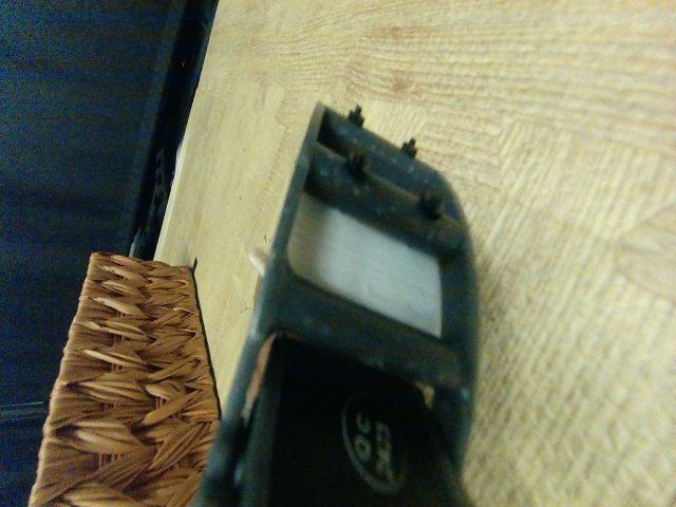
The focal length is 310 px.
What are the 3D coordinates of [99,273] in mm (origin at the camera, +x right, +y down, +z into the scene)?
(-172, 29, 250)

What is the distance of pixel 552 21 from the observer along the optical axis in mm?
71

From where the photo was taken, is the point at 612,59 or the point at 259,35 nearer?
the point at 612,59

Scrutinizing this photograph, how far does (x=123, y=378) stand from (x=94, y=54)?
26.68 inches

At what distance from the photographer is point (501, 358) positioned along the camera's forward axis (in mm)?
68

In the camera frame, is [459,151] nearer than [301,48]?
Yes

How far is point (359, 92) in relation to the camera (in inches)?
5.17

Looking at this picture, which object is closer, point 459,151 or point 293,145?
point 459,151

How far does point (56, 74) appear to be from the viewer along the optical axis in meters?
0.563

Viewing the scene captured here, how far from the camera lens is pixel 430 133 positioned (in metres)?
0.094

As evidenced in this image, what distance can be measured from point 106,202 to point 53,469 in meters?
0.643

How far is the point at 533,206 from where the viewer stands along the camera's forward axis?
0.067m

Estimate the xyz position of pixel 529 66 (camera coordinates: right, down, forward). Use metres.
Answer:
(0.054, -0.043, 0.073)

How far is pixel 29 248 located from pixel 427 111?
76.5 cm

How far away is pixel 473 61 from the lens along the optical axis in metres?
0.087

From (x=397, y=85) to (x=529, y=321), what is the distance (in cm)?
9.0

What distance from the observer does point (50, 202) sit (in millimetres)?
597
